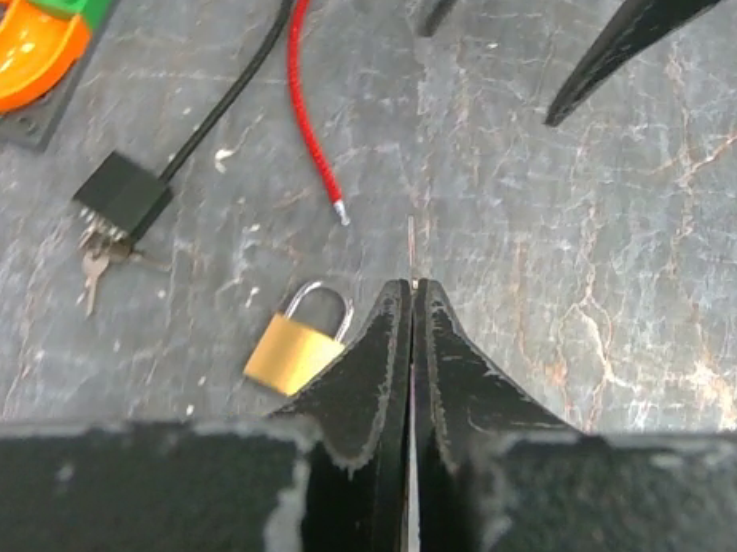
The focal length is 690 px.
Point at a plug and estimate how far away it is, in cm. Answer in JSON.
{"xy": [122, 195], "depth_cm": 31.7}
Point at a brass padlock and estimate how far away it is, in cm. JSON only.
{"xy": [295, 351], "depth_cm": 31.3}
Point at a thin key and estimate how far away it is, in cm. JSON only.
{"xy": [94, 259], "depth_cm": 32.2}
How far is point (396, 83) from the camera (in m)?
0.374
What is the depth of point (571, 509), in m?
0.031
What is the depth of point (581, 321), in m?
0.349
